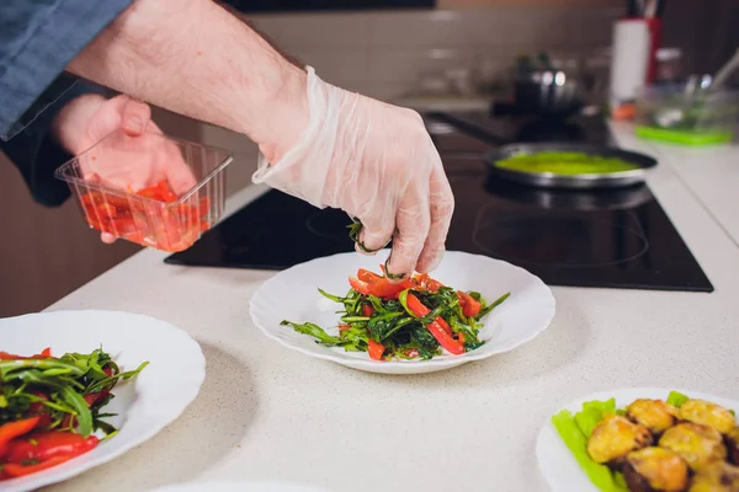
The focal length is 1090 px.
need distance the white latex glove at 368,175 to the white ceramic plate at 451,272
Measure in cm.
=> Roughly 20.0 cm.
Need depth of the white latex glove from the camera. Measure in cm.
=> Roughly 82.9 cm.
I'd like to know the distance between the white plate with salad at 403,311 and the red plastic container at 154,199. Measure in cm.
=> Roughly 23.8 cm.
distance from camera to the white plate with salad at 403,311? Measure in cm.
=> Roughly 88.7 cm.
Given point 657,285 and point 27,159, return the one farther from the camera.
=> Point 27,159.
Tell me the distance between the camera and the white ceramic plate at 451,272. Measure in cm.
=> Roughly 99.7 cm.
